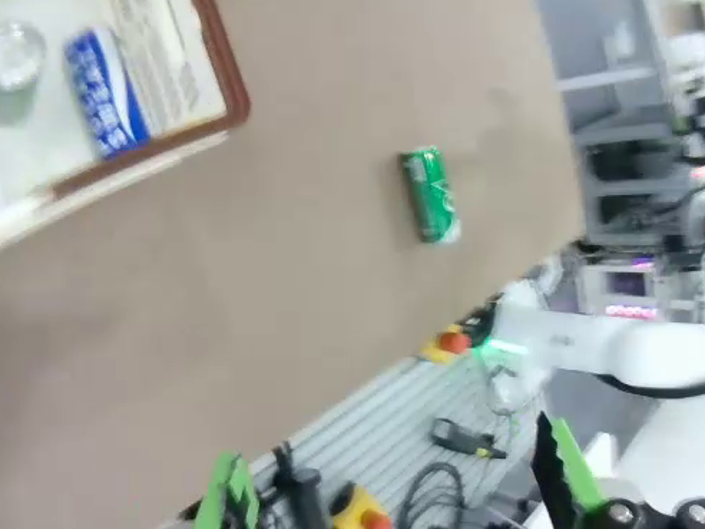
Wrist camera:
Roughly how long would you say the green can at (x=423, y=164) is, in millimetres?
Around 131 mm.
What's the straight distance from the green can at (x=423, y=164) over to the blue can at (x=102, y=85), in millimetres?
Around 413 mm.
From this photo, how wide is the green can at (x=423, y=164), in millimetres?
Around 53 mm.
